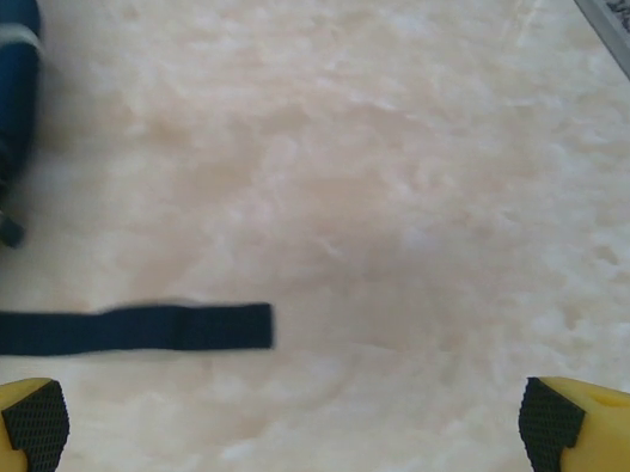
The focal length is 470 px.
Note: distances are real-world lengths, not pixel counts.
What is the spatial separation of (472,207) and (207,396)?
18.9 centimetres

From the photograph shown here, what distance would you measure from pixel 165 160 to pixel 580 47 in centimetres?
32.7

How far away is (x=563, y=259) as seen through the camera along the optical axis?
27.7 cm

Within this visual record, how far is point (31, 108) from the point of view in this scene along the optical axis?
265 millimetres

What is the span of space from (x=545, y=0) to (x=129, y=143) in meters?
0.359

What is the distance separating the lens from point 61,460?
0.713ft

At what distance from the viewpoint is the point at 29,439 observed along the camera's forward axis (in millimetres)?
81

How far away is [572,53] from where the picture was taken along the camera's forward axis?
36.5 cm

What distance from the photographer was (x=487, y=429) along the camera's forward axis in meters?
0.231

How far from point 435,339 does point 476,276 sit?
46 mm

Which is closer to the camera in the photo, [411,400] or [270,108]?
[411,400]

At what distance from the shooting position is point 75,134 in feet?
1.035

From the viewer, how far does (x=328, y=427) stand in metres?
0.229

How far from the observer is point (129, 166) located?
11.93 inches

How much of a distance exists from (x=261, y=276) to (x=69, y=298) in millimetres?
108

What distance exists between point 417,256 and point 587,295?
9.4cm

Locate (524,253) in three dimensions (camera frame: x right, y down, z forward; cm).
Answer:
(12.1, 1.0, 27.8)

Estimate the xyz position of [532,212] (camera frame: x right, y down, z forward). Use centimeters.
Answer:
(13.3, -1.5, 29.2)

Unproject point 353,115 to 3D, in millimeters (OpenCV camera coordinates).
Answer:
(26, -84, 329)

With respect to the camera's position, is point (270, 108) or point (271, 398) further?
point (270, 108)
